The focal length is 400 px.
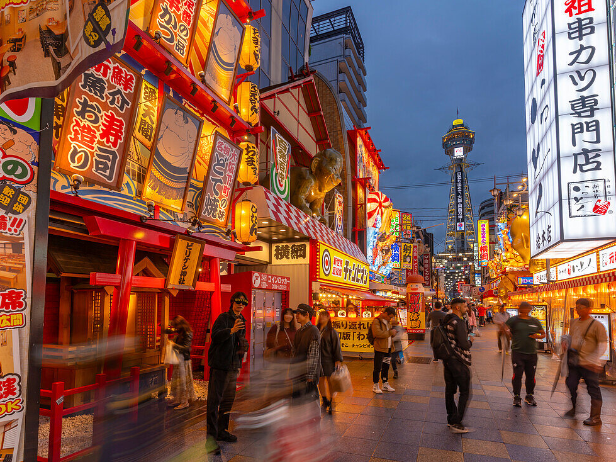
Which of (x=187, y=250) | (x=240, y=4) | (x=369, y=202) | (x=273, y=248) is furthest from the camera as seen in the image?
(x=369, y=202)

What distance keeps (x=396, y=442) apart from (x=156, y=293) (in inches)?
298

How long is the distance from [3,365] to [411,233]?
45140mm

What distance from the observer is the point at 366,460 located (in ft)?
17.3

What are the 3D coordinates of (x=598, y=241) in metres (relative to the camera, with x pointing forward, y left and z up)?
(14.17, -10.60, -0.38)

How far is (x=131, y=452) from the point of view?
471 cm

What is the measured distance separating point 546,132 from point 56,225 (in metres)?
17.4

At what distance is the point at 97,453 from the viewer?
437cm

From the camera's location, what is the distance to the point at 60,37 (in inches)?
132

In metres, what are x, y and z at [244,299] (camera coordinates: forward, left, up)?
(5.91, 0.94, -1.02)

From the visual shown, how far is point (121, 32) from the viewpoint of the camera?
12.5 feet

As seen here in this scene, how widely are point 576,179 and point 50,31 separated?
16.3 meters

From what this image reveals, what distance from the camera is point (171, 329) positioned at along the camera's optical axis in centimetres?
783

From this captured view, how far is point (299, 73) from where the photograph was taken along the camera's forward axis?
20082mm

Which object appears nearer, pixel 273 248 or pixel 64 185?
pixel 64 185

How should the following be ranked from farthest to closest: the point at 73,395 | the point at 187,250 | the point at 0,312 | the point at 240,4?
the point at 240,4, the point at 187,250, the point at 73,395, the point at 0,312

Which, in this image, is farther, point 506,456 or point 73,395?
point 73,395

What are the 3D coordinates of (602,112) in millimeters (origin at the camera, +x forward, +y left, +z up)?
(13809, -10469, 4191)

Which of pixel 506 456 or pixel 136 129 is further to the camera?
pixel 136 129

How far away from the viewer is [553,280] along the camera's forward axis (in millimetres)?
21349

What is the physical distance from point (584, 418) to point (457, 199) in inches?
2475

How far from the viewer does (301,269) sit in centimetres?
1476

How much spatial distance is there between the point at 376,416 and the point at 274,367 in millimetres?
2973
